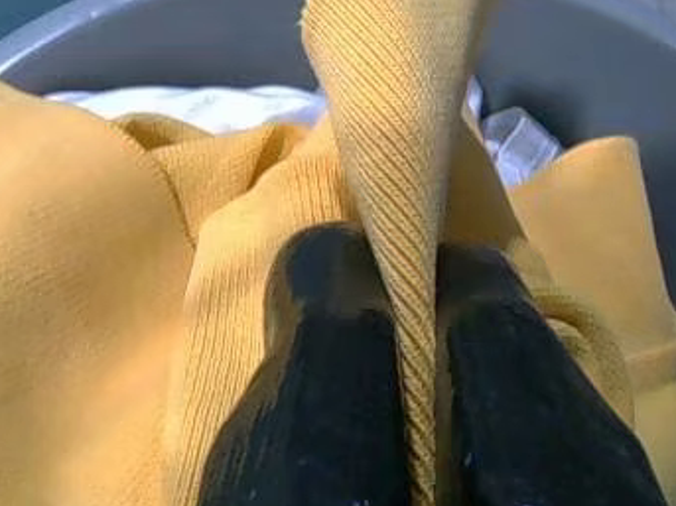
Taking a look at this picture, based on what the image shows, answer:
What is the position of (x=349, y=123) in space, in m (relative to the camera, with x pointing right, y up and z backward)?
(0.001, 0.014, -0.083)

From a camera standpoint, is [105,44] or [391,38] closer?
[391,38]

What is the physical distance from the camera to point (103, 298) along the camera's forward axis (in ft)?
0.381

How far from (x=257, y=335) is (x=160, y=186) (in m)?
0.039

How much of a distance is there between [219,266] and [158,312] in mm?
19

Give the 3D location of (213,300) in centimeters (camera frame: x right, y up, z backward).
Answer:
(-1.6, -0.6, -10.7)

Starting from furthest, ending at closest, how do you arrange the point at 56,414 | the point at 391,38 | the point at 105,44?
1. the point at 105,44
2. the point at 56,414
3. the point at 391,38

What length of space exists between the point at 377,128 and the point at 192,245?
0.177ft

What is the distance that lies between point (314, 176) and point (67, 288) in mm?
39

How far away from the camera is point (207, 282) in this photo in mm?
109

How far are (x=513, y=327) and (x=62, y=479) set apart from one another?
6.3cm

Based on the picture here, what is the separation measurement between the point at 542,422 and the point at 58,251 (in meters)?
0.076

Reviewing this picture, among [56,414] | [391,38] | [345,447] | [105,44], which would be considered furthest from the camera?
[105,44]

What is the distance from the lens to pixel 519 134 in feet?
0.930

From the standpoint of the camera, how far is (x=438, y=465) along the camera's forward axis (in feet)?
0.214

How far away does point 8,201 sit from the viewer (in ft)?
0.368

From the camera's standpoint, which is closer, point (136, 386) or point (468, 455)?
point (468, 455)

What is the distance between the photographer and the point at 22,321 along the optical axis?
0.107 m

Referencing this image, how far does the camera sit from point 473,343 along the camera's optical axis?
0.068 m

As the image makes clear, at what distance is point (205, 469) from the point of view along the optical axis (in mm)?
68

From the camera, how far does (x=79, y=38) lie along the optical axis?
229mm

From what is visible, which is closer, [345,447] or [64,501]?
[345,447]

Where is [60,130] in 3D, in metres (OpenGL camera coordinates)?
(-0.043, 0.019, -0.124)
